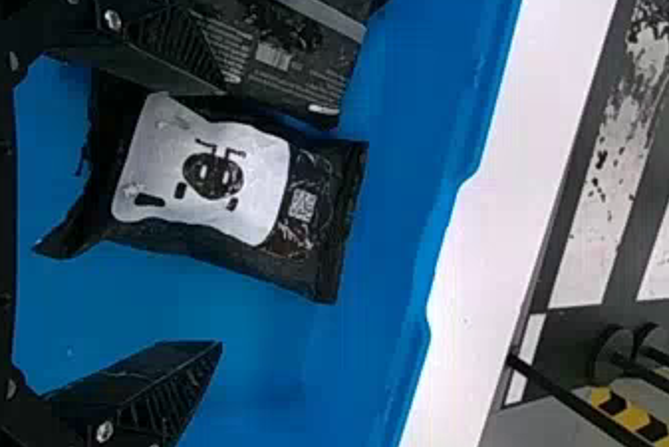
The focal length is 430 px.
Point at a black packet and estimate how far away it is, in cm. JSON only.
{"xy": [215, 189], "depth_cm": 19.0}
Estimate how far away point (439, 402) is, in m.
0.364
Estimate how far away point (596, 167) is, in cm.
167.7
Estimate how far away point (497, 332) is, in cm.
38.1
